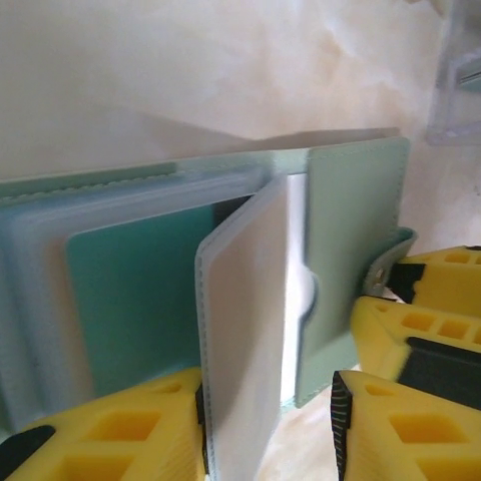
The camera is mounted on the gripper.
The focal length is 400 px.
If we want the pale card seen at (248, 300) and the teal card seen at (133, 300) less likely to touch, which way should the teal card seen at (133, 300) be nudged sideways in the picture, left or right?
Answer:
left
Which side edge of the image, right or left, would the teal card seen at (133, 300) reach if pushed sideways along the longest route out?
Answer:
right
